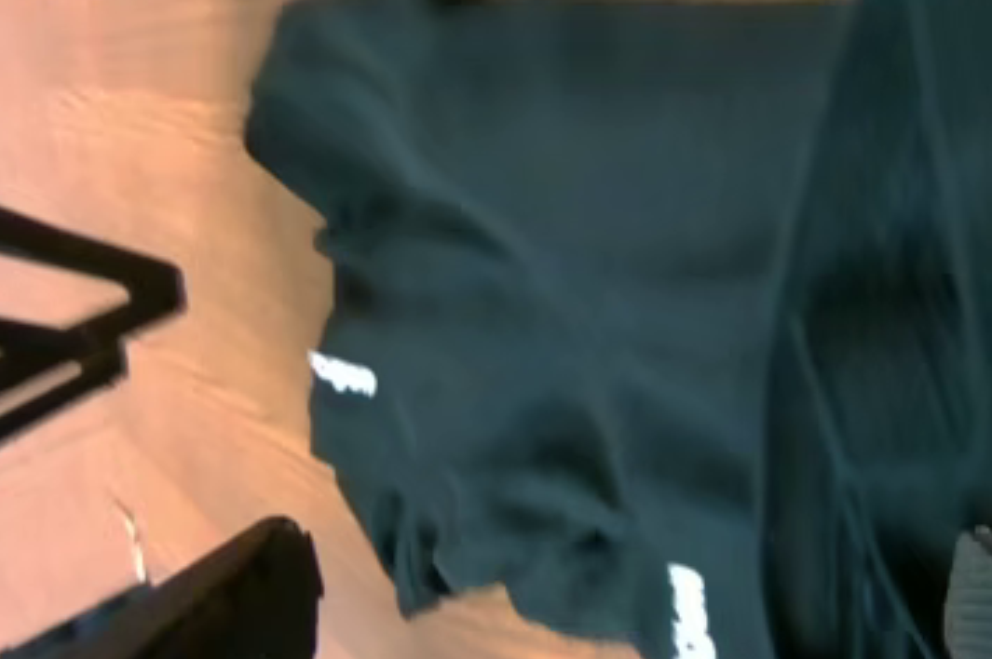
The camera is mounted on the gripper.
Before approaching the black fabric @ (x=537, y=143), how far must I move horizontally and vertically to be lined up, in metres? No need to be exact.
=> Left by 0.02 metres and up by 0.00 metres.
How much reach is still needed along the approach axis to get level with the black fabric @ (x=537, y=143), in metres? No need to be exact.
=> 0.13 metres.
